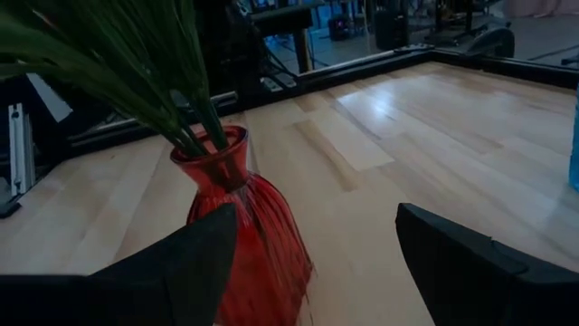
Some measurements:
- Please identify which of the point at (309, 175) and the point at (460, 176) is nearest the camera.
- The point at (460, 176).
- Is the point at (480, 78) or the point at (466, 16) the nearer one?
- The point at (480, 78).
- Is the point at (40, 148) nearer to the camera than the point at (204, 166), or the other way round?
- The point at (204, 166).
- distance from the point at (480, 78) to the point at (460, 176)?
- Roughly 27.2 centimetres.
- depth of the point at (215, 201)
- Roughly 13.9 centimetres.
